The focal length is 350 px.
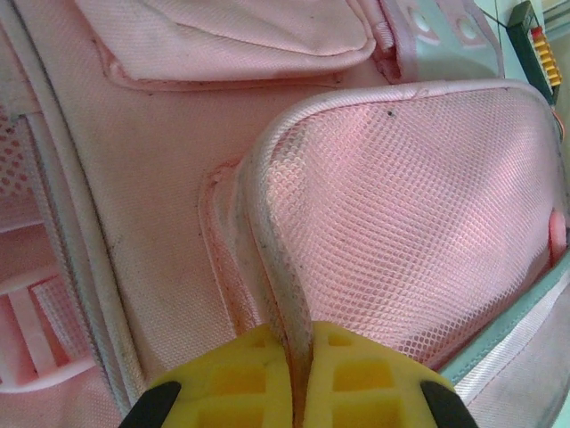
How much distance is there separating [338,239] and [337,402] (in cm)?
4.7

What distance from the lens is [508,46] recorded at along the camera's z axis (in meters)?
0.48

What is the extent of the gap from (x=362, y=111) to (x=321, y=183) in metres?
0.03

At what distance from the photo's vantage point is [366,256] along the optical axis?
0.10 m

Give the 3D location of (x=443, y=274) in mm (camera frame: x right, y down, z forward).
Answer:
(53, 19, 116)

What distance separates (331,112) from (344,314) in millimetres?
55

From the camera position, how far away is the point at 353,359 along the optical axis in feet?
0.24

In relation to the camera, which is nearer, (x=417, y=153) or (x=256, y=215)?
(x=256, y=215)

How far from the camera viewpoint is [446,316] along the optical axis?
11.7 cm

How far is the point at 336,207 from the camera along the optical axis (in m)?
0.10

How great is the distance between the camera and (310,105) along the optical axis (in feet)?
0.30

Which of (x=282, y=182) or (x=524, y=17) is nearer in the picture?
(x=282, y=182)

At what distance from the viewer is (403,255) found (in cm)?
10.8

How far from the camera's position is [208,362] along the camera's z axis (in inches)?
2.81

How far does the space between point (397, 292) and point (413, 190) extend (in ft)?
0.11

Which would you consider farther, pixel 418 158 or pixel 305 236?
pixel 418 158

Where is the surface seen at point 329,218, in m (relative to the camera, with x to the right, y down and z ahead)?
(0.013, 0.001, 0.097)
